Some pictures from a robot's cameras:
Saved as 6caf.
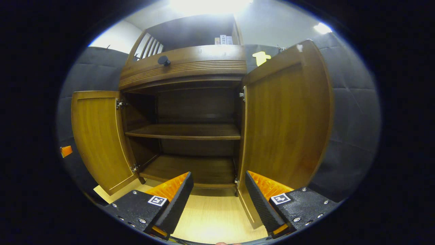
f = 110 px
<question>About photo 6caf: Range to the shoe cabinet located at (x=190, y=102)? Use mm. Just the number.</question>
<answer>681</answer>
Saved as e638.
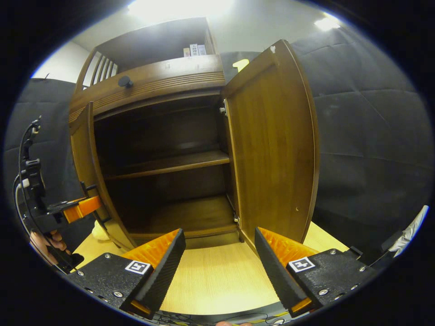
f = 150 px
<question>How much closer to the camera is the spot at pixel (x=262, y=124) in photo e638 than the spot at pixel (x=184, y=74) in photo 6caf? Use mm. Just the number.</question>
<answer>102</answer>
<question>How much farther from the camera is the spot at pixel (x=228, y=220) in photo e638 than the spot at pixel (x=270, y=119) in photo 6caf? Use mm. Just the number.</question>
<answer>333</answer>
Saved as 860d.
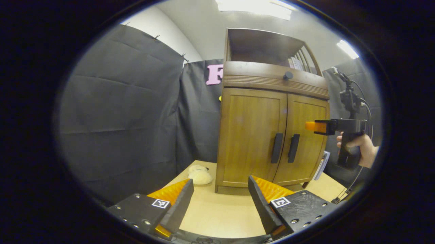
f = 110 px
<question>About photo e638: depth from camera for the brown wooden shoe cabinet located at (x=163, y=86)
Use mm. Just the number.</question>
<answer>338</answer>
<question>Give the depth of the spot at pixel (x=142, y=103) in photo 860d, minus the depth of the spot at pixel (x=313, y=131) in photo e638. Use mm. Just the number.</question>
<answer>775</answer>
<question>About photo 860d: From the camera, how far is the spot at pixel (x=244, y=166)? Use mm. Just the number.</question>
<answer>526</answer>
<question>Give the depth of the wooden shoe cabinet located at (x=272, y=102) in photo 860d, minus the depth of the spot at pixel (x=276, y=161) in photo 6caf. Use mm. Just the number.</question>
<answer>323</answer>
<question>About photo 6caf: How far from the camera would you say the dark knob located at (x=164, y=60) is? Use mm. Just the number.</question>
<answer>281</answer>
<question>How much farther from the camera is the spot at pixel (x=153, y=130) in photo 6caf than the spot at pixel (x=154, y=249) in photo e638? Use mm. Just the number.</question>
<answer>378</answer>
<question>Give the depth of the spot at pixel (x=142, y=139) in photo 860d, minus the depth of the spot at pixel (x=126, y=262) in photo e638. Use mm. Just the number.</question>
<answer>840</answer>
